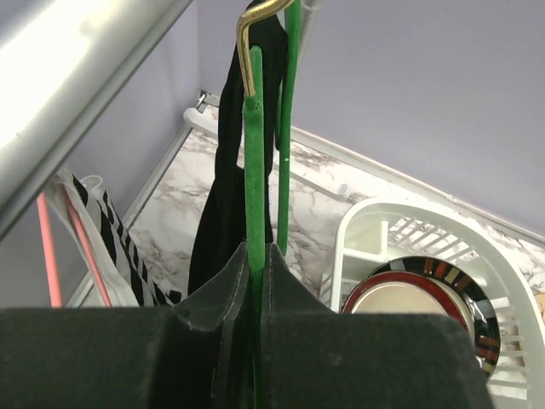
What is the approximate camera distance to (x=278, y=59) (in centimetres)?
19.1

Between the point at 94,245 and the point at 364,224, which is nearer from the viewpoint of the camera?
the point at 94,245

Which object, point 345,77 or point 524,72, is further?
point 345,77

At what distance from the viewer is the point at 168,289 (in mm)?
563

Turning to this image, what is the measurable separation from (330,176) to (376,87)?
0.660 ft

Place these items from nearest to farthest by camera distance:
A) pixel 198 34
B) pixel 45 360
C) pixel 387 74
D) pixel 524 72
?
pixel 45 360 < pixel 524 72 < pixel 387 74 < pixel 198 34

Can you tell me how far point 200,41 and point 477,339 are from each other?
2.350 ft

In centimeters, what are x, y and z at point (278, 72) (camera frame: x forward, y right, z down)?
(19.4, 0.2, -7.9)

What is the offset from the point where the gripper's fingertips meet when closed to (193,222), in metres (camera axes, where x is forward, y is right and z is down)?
(0.468, -0.144, 0.008)

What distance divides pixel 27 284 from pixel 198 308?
0.483 meters

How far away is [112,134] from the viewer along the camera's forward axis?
0.484 m

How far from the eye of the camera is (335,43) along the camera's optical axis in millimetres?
553

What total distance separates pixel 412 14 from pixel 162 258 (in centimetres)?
54.8

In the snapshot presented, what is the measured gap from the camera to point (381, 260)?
543 mm

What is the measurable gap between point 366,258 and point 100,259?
1.328ft

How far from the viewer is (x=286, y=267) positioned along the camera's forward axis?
0.112 metres

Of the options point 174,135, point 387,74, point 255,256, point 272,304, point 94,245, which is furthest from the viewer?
point 174,135

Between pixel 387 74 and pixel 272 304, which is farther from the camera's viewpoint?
pixel 387 74

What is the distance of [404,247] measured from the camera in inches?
24.12

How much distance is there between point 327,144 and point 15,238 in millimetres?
585

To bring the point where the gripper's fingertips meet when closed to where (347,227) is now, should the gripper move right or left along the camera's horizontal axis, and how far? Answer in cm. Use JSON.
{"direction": "right", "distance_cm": 12.0}

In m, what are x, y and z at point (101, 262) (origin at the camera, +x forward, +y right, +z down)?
(0.249, -0.130, 0.041)

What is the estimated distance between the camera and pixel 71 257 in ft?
1.689

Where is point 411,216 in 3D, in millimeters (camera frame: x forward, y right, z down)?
(549, 226, 12)

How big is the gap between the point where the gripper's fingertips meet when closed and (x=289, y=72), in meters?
0.119

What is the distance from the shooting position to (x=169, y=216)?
0.615 metres

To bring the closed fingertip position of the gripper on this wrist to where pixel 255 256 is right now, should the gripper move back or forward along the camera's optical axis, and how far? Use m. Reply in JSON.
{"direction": "back", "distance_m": 0.031}
